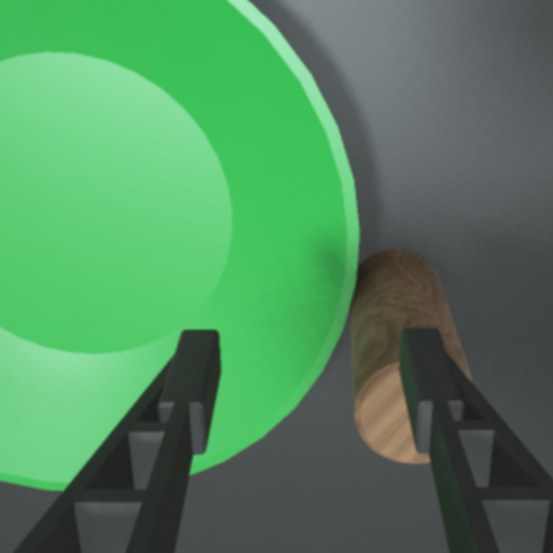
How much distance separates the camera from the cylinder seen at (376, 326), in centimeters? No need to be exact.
Approximately 18 cm.

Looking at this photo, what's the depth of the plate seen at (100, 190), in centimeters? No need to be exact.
21 cm from the camera.

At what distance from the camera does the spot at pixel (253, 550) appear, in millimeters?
Looks like 268 mm.

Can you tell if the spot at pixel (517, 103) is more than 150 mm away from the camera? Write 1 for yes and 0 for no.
1

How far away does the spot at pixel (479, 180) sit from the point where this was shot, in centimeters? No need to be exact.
Close to 21 cm.

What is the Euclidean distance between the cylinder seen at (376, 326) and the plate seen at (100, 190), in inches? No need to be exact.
Around 3 in.

